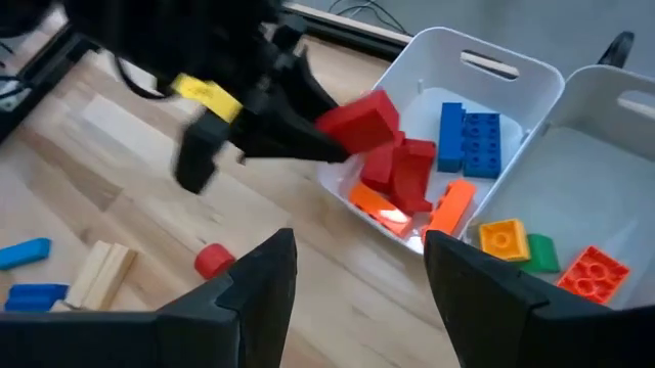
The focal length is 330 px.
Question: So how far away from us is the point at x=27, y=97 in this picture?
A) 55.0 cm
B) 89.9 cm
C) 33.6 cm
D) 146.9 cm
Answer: A) 55.0 cm

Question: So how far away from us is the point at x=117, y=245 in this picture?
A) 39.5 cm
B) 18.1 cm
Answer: A) 39.5 cm

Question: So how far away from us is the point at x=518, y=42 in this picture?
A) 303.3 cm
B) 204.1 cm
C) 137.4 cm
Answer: C) 137.4 cm

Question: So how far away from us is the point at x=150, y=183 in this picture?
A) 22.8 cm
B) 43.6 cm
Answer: B) 43.6 cm

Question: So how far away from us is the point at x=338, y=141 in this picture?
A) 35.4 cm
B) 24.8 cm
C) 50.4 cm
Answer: B) 24.8 cm

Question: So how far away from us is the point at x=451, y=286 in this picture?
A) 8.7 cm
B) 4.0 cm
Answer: A) 8.7 cm

